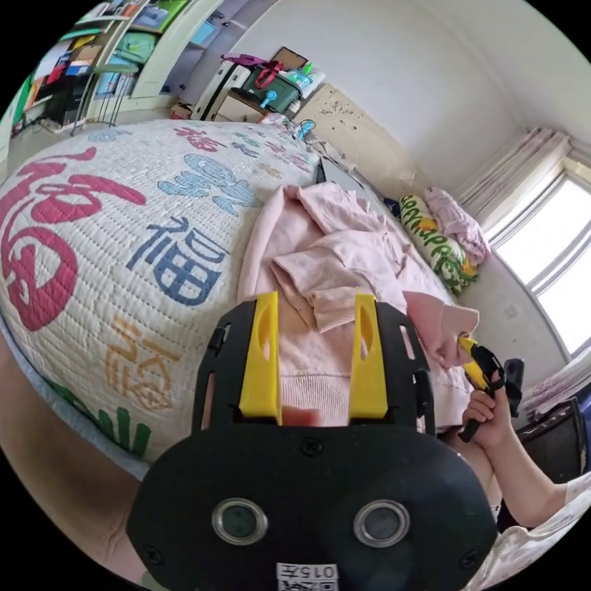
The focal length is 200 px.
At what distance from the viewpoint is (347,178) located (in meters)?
1.760

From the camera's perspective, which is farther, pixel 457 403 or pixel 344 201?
pixel 344 201

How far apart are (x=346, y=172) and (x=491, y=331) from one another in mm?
2673

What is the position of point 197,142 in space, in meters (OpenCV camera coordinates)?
(-0.313, -0.458, 0.468)

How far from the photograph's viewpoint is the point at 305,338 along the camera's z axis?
0.878ft

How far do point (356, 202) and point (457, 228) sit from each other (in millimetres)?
1743

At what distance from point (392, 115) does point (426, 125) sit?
60.7 cm

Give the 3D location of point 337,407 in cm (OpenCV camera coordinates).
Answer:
(5.3, 14.7, 23.7)

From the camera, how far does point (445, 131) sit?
202.6 cm

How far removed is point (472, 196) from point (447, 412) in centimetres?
374.4

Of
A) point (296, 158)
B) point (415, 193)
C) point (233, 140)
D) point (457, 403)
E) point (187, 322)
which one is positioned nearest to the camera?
point (187, 322)

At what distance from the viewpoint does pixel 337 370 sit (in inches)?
10.23

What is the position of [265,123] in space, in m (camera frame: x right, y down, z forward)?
(-0.397, -1.963, 1.792)

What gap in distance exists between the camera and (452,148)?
84.94 inches

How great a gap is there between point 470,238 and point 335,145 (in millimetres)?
2341

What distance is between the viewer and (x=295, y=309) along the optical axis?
291 mm

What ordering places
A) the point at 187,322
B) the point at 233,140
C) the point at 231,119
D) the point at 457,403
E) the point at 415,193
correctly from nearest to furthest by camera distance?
1. the point at 187,322
2. the point at 457,403
3. the point at 233,140
4. the point at 231,119
5. the point at 415,193

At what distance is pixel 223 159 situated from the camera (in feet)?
1.645

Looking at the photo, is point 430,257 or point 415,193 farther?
point 415,193

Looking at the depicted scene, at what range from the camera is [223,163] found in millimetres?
490

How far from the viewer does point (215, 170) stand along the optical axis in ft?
1.440

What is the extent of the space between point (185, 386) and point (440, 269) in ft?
8.412
